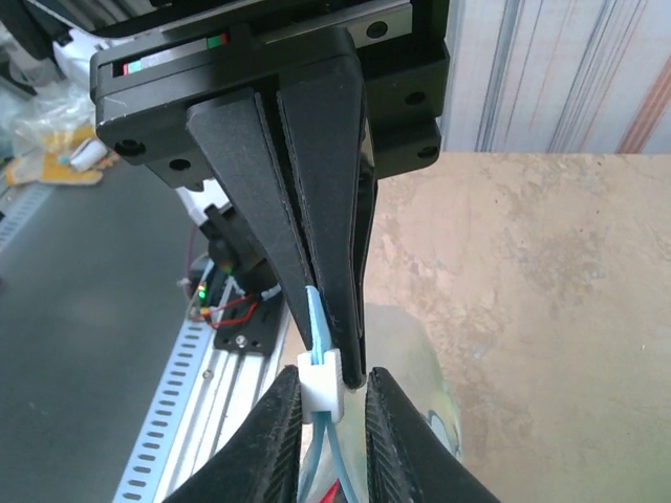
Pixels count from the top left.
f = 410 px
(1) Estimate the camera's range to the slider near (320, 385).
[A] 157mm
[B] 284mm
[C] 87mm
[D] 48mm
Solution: [C] 87mm
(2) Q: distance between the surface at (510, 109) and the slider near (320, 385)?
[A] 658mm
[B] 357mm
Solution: [A] 658mm
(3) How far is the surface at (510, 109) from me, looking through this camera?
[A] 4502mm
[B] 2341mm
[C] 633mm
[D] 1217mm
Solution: [C] 633mm
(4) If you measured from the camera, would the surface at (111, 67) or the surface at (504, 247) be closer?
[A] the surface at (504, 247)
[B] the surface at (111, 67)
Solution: [B] the surface at (111, 67)
